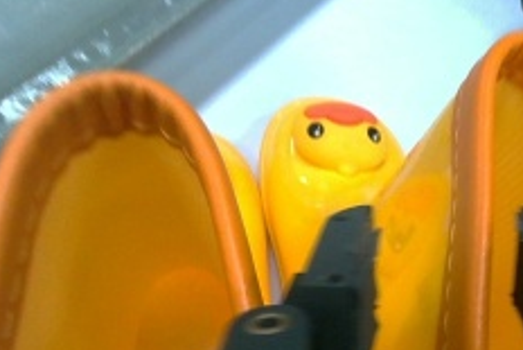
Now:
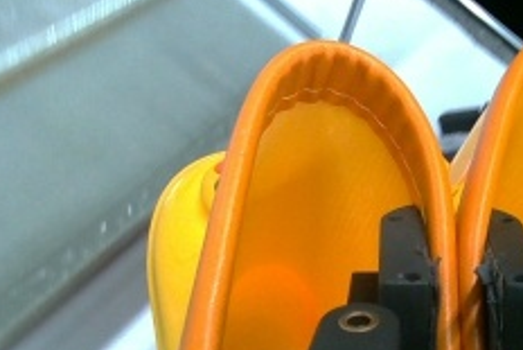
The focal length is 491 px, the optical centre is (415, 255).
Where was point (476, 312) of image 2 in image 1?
moved
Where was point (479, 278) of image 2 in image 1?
moved
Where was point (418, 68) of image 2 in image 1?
out of view
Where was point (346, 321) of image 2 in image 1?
on the gripper
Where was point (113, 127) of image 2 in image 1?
out of view
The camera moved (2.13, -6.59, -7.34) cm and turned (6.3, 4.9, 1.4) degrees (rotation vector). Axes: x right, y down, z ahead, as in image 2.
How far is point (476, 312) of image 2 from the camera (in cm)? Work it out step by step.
Same point in image 1: it moved, so can't triangulate
Depth ≈ 9.6 cm
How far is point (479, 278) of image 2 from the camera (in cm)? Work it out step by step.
Same point in image 1: it moved, so can't triangulate
Depth ≈ 9.8 cm
